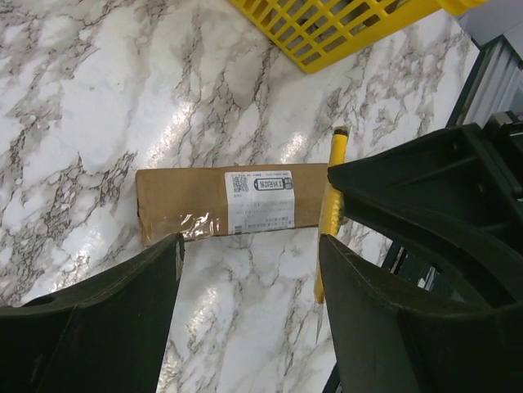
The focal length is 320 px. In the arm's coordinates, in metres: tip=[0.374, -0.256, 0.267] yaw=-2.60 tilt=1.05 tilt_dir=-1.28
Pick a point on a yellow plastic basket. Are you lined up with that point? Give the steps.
Yellow plastic basket: at (316, 32)
Going straight down, the gripper lands at: (177, 240)
Offset right in the image ≈ 0.137 m
Offset up in the image ≈ 0.235 m
Image right, in the arm's axes = (cos(yaw), sin(yaw)) = (cos(-2.60), sin(-2.60)) = (-0.857, -0.516)
Image up, in the arm's axes = (-sin(yaw), cos(yaw)) = (0.516, -0.857)
Move = offset right × image right + offset up × image up = 0.137 × (-0.857, -0.516) + 0.235 × (0.516, -0.857) = (0.004, -0.272) m
Goal = tip + move = (0.374, -0.256) + (0.004, -0.272) = (0.378, -0.528) m
Distance to move = √(0.004² + (-0.272)²) = 0.272 m
Lined up (within 0.02 m)? 0.272 ≥ 0.02, so no
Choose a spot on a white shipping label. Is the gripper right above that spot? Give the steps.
White shipping label: at (260, 196)
Going straight down, the gripper lands at: (177, 240)
Offset right in the image ≈ 0.072 m
Offset up in the image ≈ 0.044 m
Image right, in the arm's axes = (cos(yaw), sin(yaw)) = (cos(-2.60), sin(-2.60)) = (-0.857, -0.516)
Image up, in the arm's axes = (-sin(yaw), cos(yaw)) = (0.516, -0.857)
Move = offset right × image right + offset up × image up = 0.072 × (-0.857, -0.516) + 0.044 × (0.516, -0.857) = (-0.039, -0.075) m
Goal = tip + move = (0.374, -0.256) + (-0.039, -0.075) = (0.335, -0.331) m
Distance to move = √((-0.039)² + (-0.075)²) = 0.085 m
Lined up (within 0.02 m)? 0.085 ≥ 0.02, so no
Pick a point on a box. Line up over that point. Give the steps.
Box: at (197, 202)
Going straight down, the gripper lands at: (177, 240)
Offset right in the image ≈ 0.007 m
Offset up in the image ≈ 0.035 m
Image right, in the arm's axes = (cos(yaw), sin(yaw)) = (cos(-2.60), sin(-2.60)) = (-0.857, -0.516)
Image up, in the arm's axes = (-sin(yaw), cos(yaw)) = (0.516, -0.857)
Move = offset right × image right + offset up × image up = 0.007 × (-0.857, -0.516) + 0.035 × (0.516, -0.857) = (0.012, -0.034) m
Goal = tip + move = (0.374, -0.256) + (0.012, -0.034) = (0.386, -0.290) m
Distance to move = √(0.012² + (-0.034)²) = 0.036 m
Lined up before the move (within 0.02 m)? 0.036 ≥ 0.02, so no
